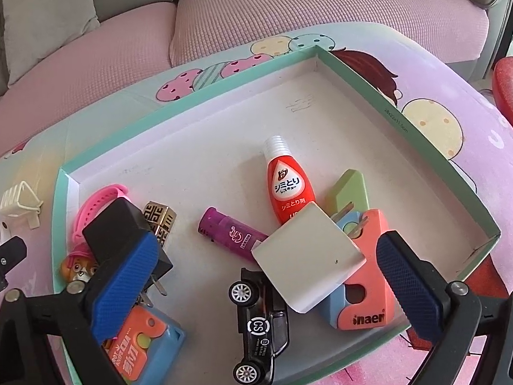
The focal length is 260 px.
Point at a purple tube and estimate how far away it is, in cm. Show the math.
Location: (233, 235)
Edges: (224, 247), (238, 220)
Apparent span = √((238 − 224)² + (247 − 220)²) = 30 px
Actual span ≈ 2.0 cm
Distance from the camera = focal length × actual span ÷ apparent span = 260 × 2.0 ÷ 30 = 17.3 cm
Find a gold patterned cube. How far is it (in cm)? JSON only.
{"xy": [159, 220], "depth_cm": 16.8}
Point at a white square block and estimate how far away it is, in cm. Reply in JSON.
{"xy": [309, 263], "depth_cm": 11.4}
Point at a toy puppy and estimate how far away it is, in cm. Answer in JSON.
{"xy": [79, 270], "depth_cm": 13.5}
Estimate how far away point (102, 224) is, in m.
0.139
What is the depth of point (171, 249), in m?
0.171
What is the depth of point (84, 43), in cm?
52.4
